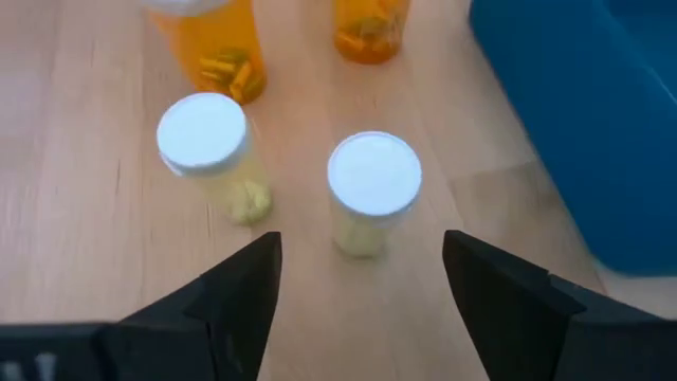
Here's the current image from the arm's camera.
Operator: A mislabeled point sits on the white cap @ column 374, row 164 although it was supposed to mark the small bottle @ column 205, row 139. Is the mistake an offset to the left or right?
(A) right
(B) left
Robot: A
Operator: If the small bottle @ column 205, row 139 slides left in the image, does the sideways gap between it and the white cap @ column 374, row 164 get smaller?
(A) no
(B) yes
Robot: A
